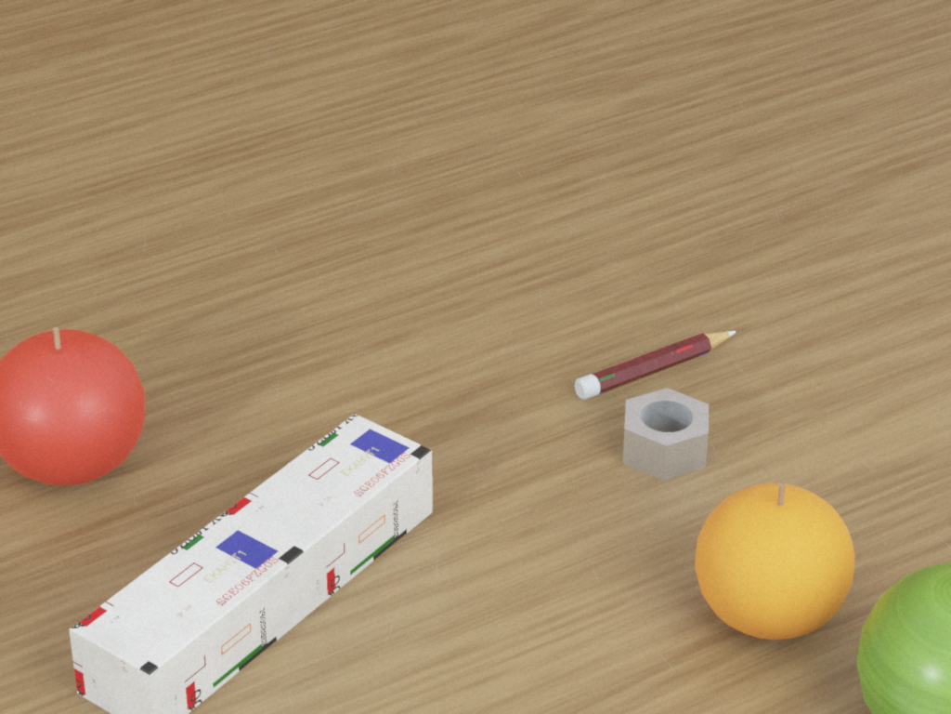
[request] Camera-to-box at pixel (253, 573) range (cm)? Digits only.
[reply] 99.8
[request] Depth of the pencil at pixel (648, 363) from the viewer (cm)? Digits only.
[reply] 116.8
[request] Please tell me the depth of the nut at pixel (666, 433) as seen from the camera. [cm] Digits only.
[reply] 110.4
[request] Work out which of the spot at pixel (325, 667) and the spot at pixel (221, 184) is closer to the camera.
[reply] spot at pixel (325, 667)
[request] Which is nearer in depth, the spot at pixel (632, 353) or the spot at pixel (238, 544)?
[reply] spot at pixel (238, 544)
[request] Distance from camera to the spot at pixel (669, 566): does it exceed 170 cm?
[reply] nope
